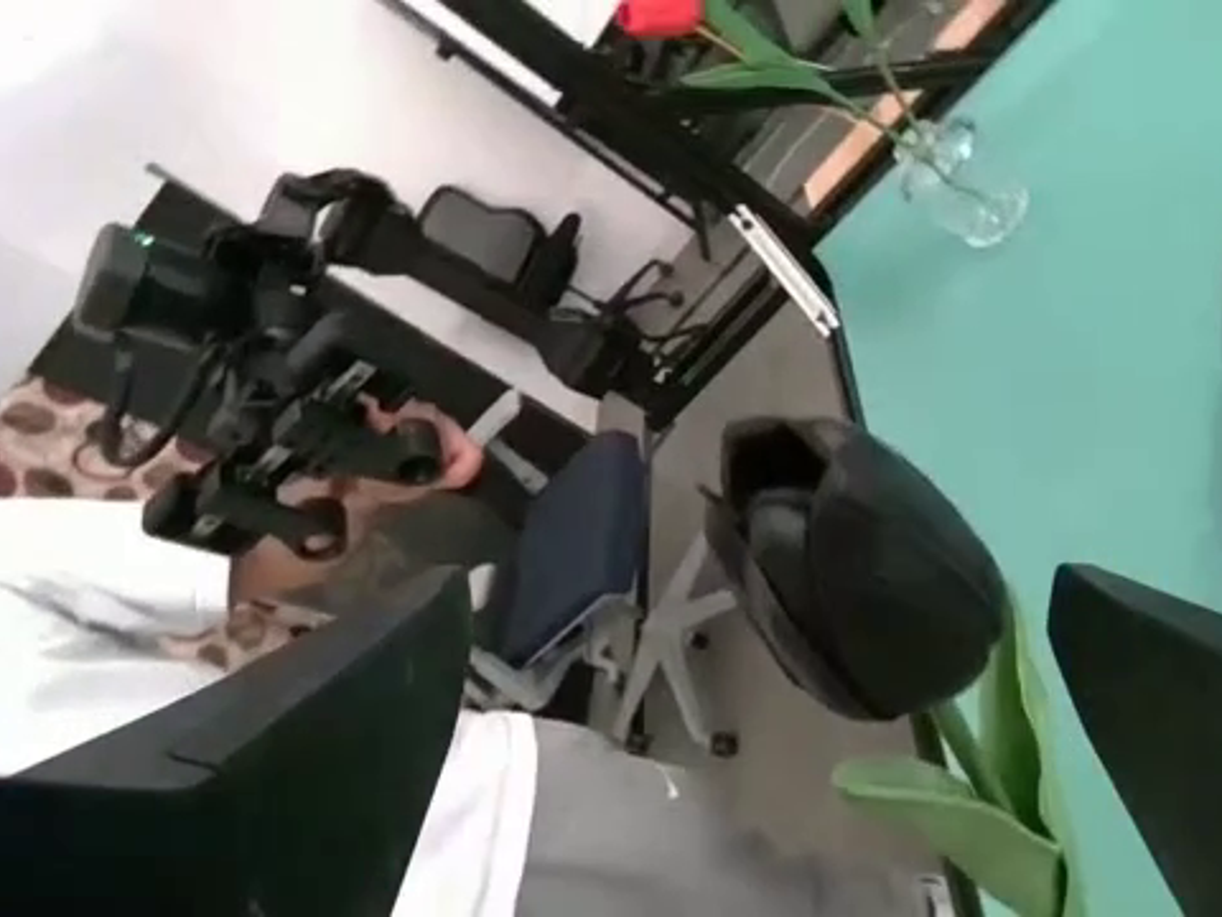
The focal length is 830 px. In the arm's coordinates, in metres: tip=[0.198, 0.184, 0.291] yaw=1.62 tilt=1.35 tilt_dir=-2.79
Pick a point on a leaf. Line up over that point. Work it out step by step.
Leaf: pixel (907, 790)
Going straight down, the gripper lands at: (1016, 714)
Error right in the image ≈ -0.008 m
Error up in the image ≈ -0.015 m
Image right, in the arm's axes = (cos(yaw), sin(yaw)) = (cos(1.62), sin(1.62)) = (-0.049, 0.999)
Image up, in the arm's axes = (-sin(yaw), cos(yaw)) = (-0.999, -0.049)
Move = error right · image right + error up · image up = -0.008 · (-0.049, 0.999) + (-0.015) · (-0.999, -0.049) = (0.015, -0.007) m
New position = tip + move = (0.198, 0.184) + (0.015, -0.007) = (0.213, 0.177) m
Length of the move = √(0.015² + (-0.007)²) = 0.017 m
Lined up before the move (within 0.02 m)? 0.017 < 0.02, so yes
